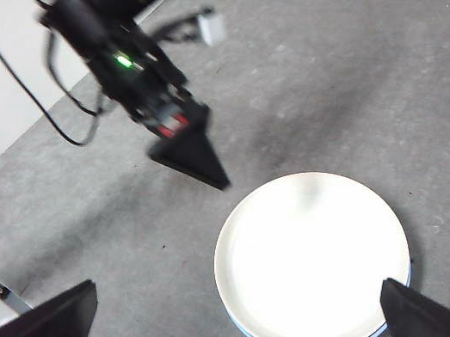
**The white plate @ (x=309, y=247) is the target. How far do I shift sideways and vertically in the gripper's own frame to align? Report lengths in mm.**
right 81 mm and down 141 mm

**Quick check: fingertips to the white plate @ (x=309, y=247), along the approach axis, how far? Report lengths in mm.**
290 mm

